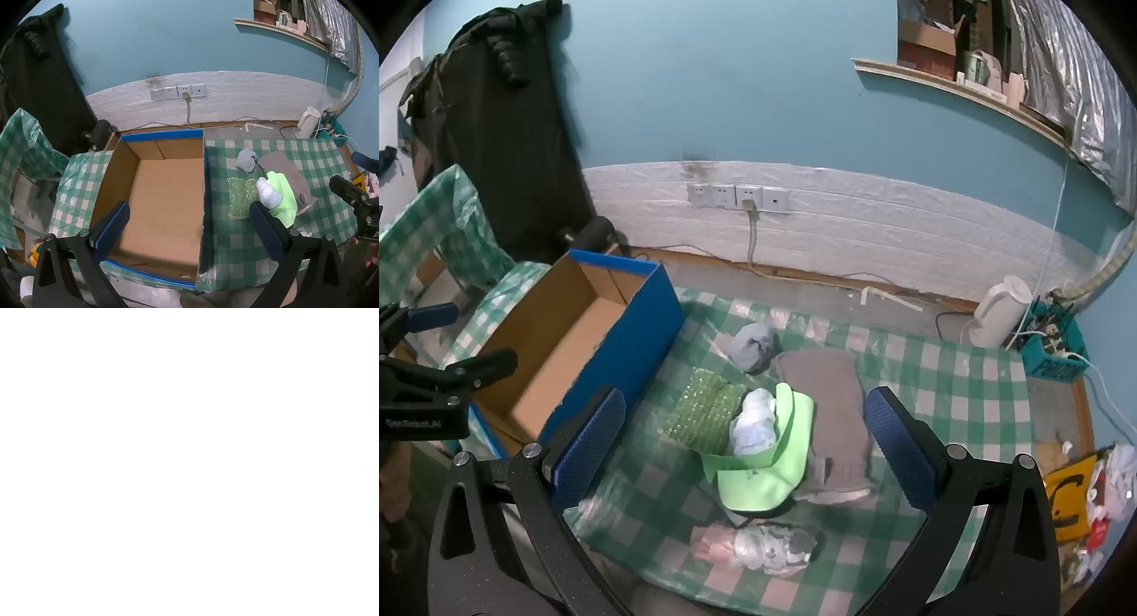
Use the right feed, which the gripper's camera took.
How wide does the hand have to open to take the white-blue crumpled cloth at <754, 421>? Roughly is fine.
About 5cm.
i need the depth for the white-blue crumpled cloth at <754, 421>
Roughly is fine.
About 30cm.
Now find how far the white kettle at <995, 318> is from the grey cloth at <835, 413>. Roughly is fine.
About 76cm.
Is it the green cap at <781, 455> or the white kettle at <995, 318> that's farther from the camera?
The white kettle.
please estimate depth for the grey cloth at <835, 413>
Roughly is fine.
About 31cm.
